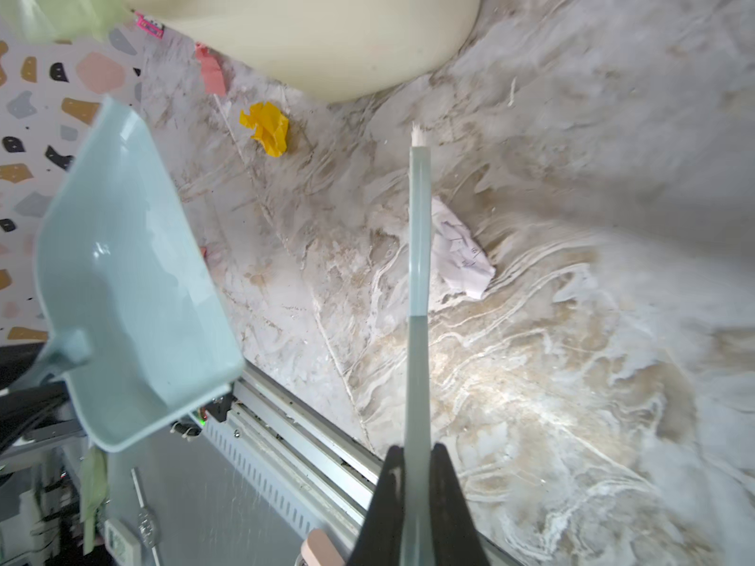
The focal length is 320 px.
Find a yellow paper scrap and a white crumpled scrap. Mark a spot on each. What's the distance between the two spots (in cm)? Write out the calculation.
Yellow paper scrap: pixel (266, 128), depth ≈ 34.3 cm
White crumpled scrap: pixel (460, 255), depth ≈ 25.0 cm
Difference in the image plane ≈ 23.8 cm
Depth difference = 34.3 - 25.0 = 9.3 cm
Total distance = √(difference in the image plane² + depth difference²) = √(23.8² + 9.3²) = 25.6 cm
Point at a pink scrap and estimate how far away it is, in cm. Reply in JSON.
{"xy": [210, 74], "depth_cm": 40.2}
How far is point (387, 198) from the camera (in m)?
0.283
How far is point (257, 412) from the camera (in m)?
0.395
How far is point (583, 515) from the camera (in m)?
0.213
